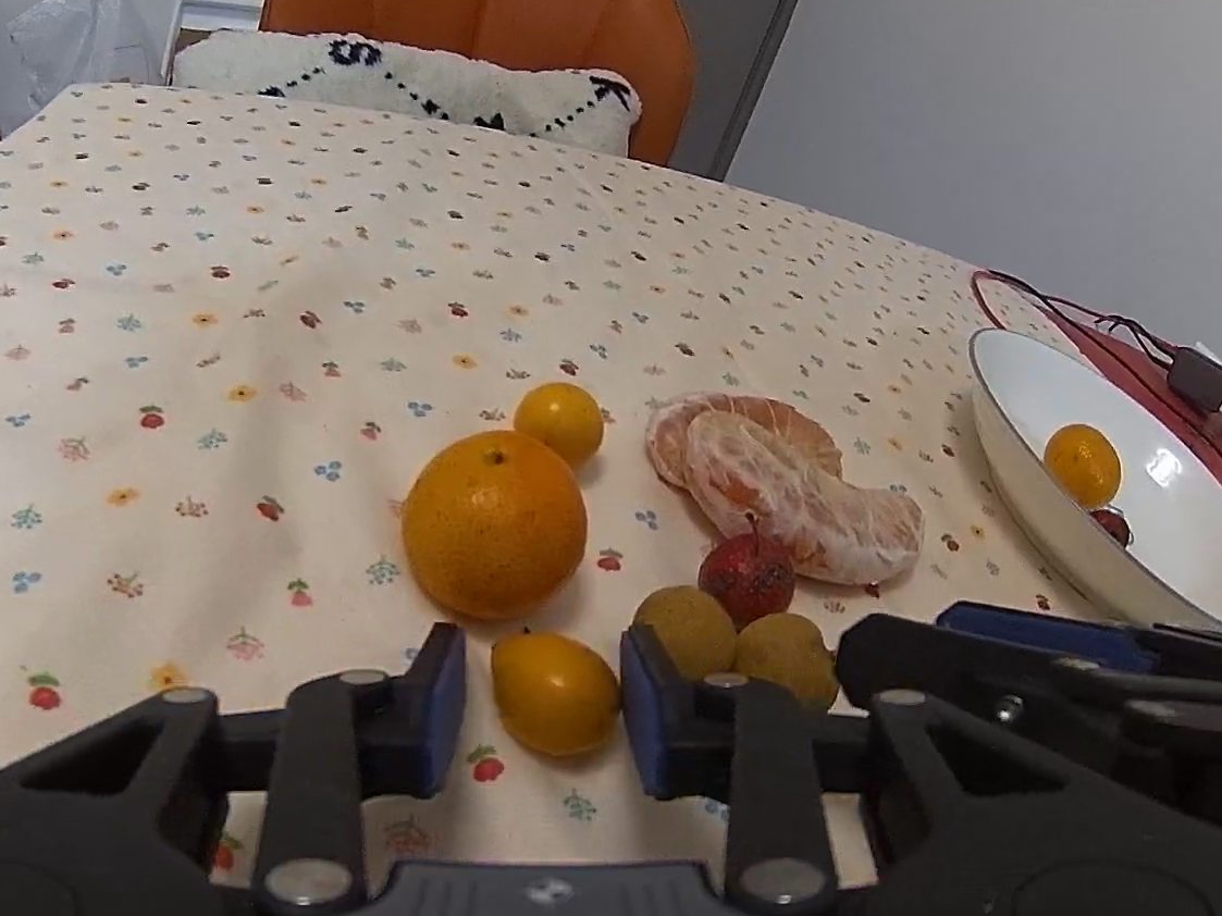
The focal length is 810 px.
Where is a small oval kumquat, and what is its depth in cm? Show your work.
Location: (555, 692)
Edges: (551, 632), (562, 760)
Apparent span = sqrt((562 - 551)^2 + (760 - 632)^2) = 128 px
Actual span: about 2.6 cm
Distance = focal length * actual span / apparent span = 810 * 2.6 / 128 = 16.5 cm
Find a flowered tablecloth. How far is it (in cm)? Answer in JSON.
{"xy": [123, 336], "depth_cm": 21.9}
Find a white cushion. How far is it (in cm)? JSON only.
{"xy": [406, 81], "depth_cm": 68.6}
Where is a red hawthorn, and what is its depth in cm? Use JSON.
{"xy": [745, 578], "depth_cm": 19.6}
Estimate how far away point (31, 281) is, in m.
0.224
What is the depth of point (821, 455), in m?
0.257
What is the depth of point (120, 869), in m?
0.055
